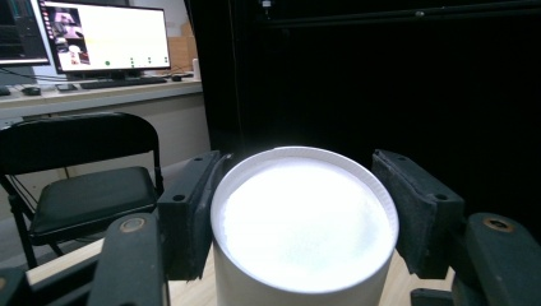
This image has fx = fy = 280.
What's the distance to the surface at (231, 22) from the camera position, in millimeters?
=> 1316 millimeters
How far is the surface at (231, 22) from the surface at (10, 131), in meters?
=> 0.961 meters
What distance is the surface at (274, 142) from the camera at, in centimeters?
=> 147.1 centimeters
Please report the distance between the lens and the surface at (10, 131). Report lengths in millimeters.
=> 718 millimeters
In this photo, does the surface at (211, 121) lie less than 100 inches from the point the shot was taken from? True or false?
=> true
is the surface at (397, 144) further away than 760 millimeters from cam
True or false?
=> true
